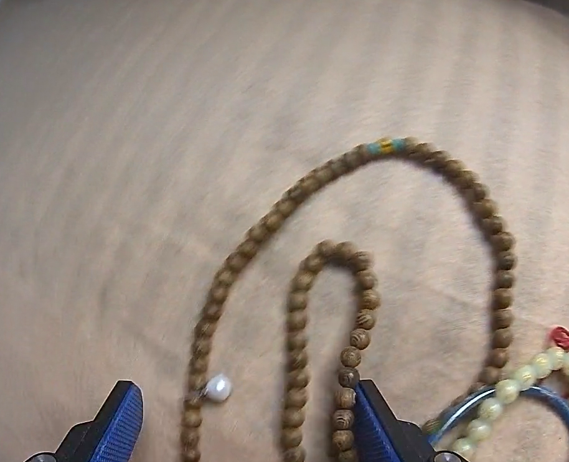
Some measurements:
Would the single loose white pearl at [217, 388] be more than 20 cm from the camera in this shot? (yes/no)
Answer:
No.
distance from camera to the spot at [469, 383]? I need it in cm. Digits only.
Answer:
10.6
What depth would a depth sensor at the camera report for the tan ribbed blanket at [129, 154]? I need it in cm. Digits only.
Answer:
16.5
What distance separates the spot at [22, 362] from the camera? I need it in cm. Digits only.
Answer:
13.9
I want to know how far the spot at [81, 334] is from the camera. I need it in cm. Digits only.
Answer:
13.8
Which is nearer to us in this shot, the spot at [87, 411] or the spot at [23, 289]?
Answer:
spot at [87, 411]
